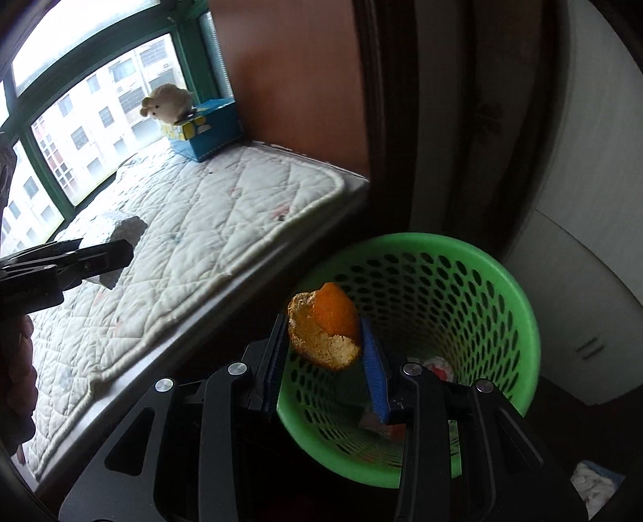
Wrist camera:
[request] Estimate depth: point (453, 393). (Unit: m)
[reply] 0.066 m, roughly.
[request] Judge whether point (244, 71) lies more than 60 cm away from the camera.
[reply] no
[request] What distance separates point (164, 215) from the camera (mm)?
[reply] 317 mm from the camera.
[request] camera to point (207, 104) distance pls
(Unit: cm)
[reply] Close to 45.3 cm.
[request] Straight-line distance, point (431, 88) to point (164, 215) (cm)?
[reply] Approximately 42.7 cm.
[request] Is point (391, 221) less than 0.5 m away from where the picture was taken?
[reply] yes
